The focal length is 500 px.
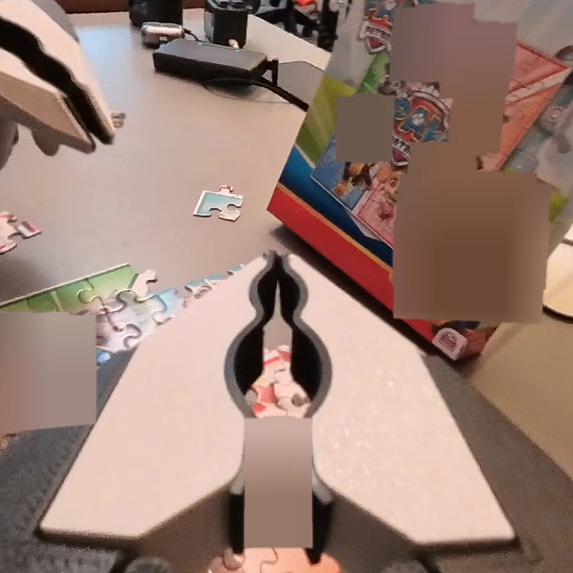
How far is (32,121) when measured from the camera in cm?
20.9

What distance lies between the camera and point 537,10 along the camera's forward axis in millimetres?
251

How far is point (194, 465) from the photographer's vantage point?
72mm

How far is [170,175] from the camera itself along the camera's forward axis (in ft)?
1.43

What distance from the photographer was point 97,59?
24.70 inches

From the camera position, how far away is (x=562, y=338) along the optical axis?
334 millimetres

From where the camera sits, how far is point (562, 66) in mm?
245

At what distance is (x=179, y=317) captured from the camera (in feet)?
0.34

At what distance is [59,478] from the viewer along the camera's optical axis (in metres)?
0.07

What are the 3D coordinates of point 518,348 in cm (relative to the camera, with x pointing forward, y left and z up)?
(32.3, -14.8, -4.1)
